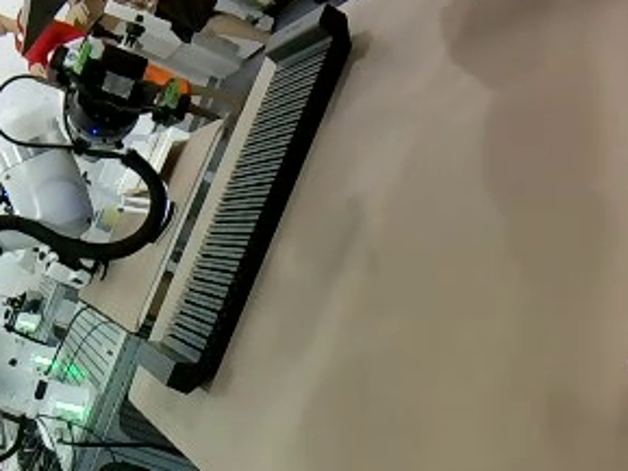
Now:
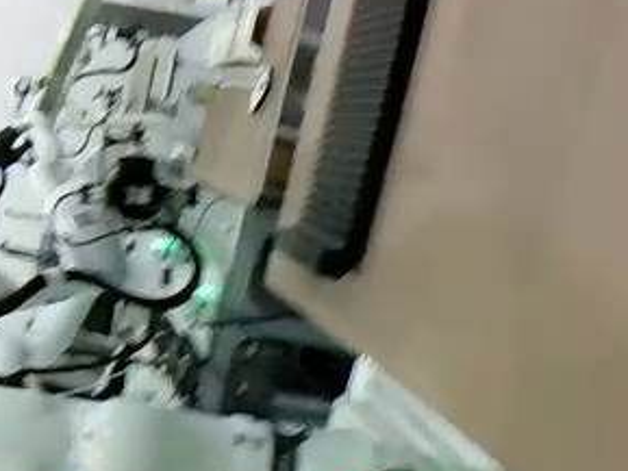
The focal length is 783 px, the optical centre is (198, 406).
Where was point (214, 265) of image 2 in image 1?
[88, 386]
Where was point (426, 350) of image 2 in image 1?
[255, 464]
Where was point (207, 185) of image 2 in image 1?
[96, 309]
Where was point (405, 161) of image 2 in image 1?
[264, 287]
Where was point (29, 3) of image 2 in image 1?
out of view
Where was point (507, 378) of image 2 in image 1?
out of view
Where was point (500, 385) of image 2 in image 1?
out of view
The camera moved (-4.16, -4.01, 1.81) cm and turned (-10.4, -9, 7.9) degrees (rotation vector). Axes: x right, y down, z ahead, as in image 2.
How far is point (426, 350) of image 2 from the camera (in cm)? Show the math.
In image 1: (255, 464)
Lens distortion: too large to triangulate
Estimated depth: about 66.6 cm
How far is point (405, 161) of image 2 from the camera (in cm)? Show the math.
In image 1: (264, 287)
Lens distortion: too large to triangulate
Estimated depth: about 75.3 cm
